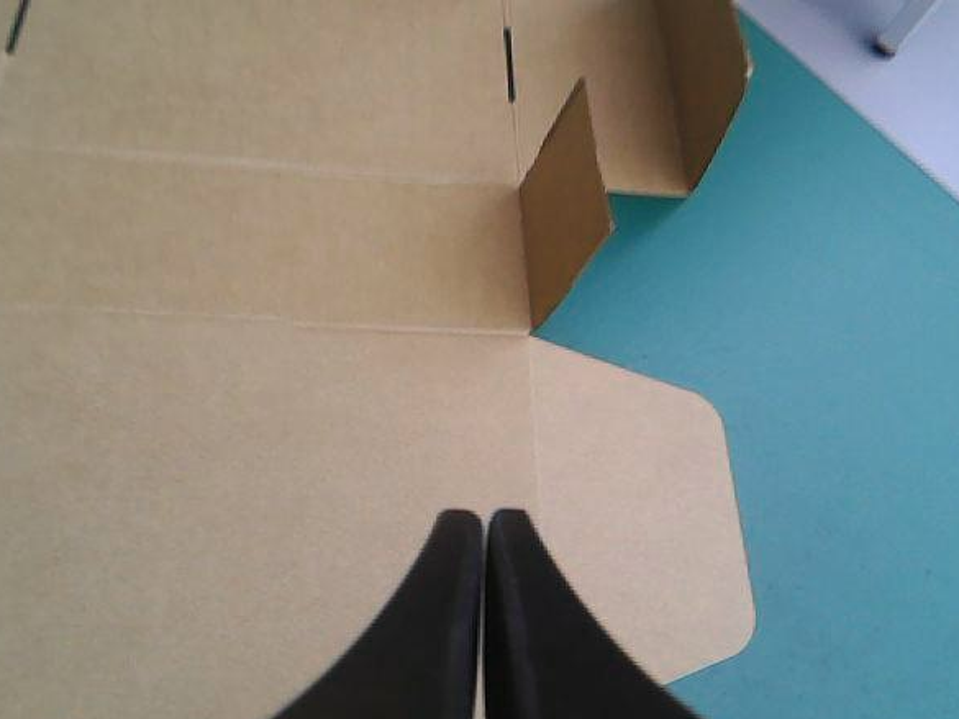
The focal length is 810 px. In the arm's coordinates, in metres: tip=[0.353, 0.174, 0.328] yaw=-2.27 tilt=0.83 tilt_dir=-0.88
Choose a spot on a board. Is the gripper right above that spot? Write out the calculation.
Board: pixel (200, 411)
Going straight down, the gripper lands at: (363, 681)
Gap right in the image ≈ -0.081 m
Gap up in the image ≈ 0.111 m
Image right, in the arm's axes = (cos(yaw), sin(yaw)) = (cos(-2.27), sin(-2.27)) = (-0.644, -0.765)
Image up, in the arm's axes = (-sin(yaw), cos(yaw)) = (0.765, -0.644)
Move = gap right * image right + gap up * image up = -0.081 * (-0.644, -0.765) + 0.111 * (0.765, -0.644) = (0.137, -0.010) m
Goal = tip + move = (0.353, 0.174) + (0.137, -0.010) = (0.490, 0.164) m
Length of the move = sqrt(0.137^2 + (-0.010)^2) = 0.137 m
Lined up (within 0.02 m)? 0.137 >= 0.02, so no
